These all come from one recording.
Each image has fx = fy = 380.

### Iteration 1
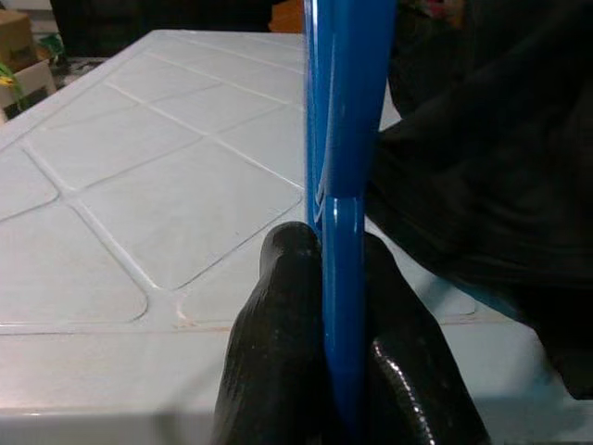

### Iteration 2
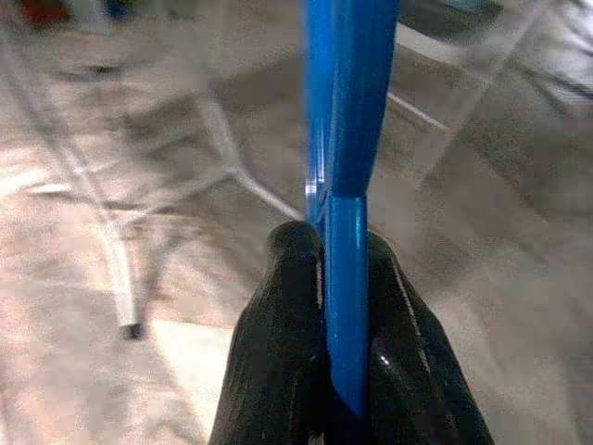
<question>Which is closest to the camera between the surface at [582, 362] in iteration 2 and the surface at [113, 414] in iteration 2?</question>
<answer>The closer one is the surface at [113, 414] in iteration 2.</answer>
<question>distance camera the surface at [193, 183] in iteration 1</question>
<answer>I'd estimate 9.5 inches.</answer>
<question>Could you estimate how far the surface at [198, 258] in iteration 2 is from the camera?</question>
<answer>Roughly 36.3 inches from the viewpoint.</answer>
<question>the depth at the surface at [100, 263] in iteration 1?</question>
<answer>6.8 inches.</answer>
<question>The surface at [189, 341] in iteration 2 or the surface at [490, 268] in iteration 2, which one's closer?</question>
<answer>That would be the surface at [189, 341] in iteration 2.</answer>
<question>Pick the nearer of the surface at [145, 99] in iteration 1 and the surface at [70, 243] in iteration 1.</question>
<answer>The surface at [70, 243] in iteration 1 is nearer the lens.</answer>
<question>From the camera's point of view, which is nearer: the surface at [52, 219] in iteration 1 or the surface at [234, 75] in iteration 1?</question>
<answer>Pretty sure it's the surface at [52, 219] in iteration 1.</answer>
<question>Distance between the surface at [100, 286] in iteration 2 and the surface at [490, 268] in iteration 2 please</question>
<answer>Straight line: 37.7 inches.</answer>
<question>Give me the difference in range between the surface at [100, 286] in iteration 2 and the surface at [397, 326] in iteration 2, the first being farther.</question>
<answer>32.1 inches, approximately.</answer>
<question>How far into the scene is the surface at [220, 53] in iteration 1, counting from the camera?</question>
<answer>Somewhere near 22.1 inches.</answer>
